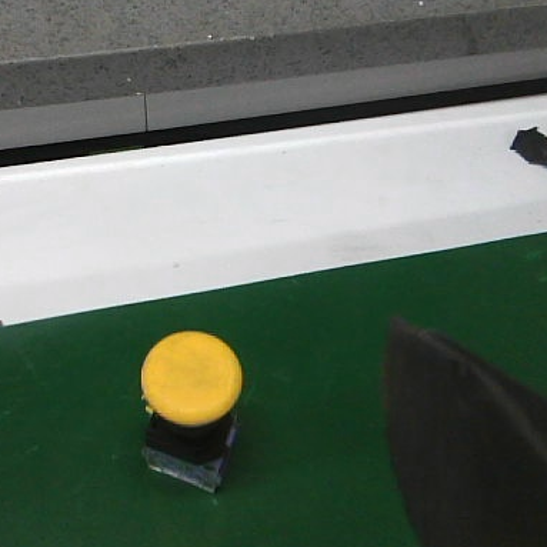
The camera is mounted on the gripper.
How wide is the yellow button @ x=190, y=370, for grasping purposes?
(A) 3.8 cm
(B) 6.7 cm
A
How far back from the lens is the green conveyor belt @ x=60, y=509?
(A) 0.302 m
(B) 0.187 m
A
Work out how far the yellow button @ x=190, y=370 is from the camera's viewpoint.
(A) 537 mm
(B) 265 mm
B
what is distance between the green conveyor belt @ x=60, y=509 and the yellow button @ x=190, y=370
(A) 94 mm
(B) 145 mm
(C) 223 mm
A
